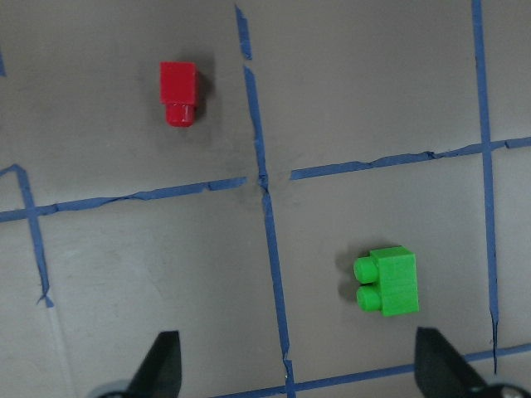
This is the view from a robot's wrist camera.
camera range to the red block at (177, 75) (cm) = 35
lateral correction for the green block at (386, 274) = right
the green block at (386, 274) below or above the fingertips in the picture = above
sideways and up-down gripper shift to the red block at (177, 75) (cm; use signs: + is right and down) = -9, -15
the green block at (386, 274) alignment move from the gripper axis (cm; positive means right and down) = 11, 4
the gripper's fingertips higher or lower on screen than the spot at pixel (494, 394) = higher
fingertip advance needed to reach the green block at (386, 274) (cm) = 22
